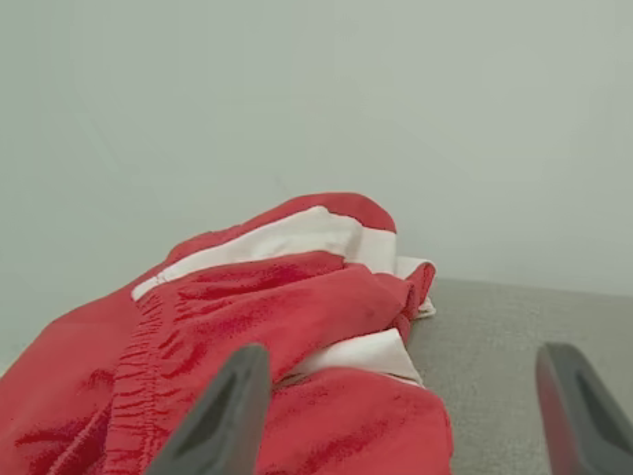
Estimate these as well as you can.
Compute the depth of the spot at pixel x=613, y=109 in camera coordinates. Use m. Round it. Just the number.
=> 0.59
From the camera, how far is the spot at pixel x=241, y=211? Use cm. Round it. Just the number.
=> 74
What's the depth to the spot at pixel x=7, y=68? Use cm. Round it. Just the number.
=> 78
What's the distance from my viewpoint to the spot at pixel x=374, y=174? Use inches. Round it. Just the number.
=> 27
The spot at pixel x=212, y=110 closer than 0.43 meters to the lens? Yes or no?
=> no
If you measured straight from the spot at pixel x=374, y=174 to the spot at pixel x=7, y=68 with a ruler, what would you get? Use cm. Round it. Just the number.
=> 41
